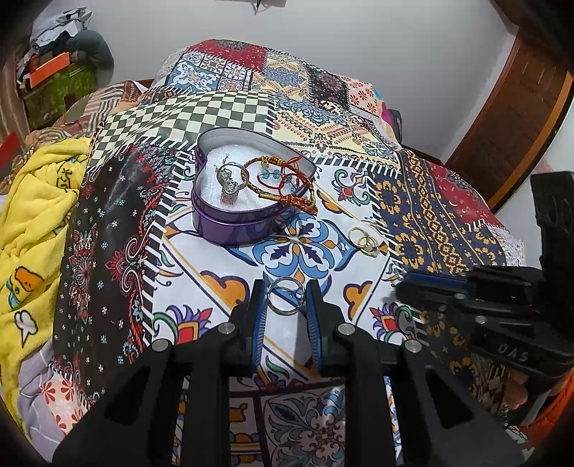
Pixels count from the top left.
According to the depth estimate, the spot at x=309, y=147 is 234 millimeters from the camera.
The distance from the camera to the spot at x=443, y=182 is 294 millimeters.
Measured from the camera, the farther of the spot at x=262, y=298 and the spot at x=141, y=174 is the spot at x=141, y=174.
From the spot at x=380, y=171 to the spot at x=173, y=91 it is 436 millimeters.
